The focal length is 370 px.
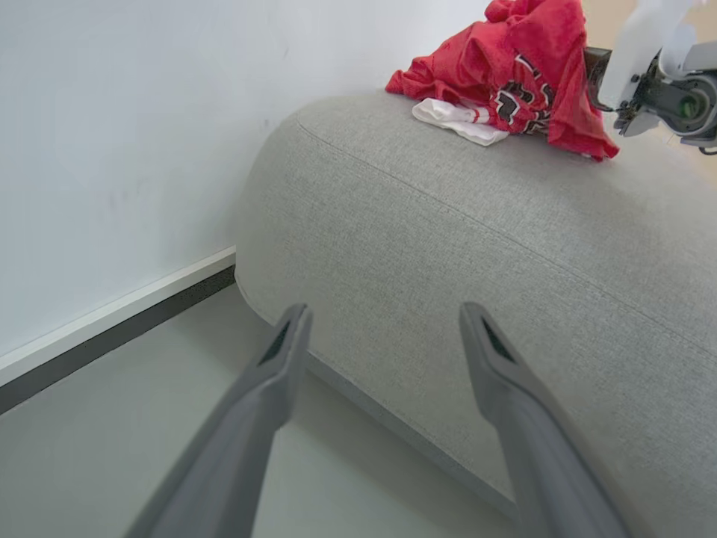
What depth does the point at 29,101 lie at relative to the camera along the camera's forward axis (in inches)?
11.36

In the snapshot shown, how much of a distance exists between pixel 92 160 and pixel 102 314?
0.602 feet

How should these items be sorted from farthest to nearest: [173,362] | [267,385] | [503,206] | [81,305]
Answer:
[173,362] → [81,305] → [503,206] → [267,385]

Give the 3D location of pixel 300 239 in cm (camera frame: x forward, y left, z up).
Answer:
(34.9, 5.4, 2.8)

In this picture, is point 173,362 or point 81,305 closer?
point 81,305

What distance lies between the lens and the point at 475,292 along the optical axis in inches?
10.85

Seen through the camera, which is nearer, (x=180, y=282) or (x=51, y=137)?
(x=51, y=137)

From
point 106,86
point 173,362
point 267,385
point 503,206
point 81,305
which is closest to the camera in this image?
point 267,385

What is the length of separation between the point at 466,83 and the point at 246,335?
43.2 centimetres

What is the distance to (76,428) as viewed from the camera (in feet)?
1.293

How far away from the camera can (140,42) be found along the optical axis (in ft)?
1.094

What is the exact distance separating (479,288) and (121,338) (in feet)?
1.491

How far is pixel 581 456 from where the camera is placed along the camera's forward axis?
5.7 centimetres

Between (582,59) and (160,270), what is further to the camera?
(160,270)

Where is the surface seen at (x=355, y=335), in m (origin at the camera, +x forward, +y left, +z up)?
(0.355, 0.003, -0.066)

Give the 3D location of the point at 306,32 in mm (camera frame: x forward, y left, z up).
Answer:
(483, 67, 307)

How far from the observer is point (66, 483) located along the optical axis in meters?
0.352

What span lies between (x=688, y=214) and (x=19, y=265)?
2.046 feet

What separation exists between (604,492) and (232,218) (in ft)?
1.824

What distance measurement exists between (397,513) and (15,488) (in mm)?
386

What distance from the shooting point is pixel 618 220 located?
0.286m

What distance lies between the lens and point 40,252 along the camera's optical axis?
35.1cm

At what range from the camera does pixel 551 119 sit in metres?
0.333
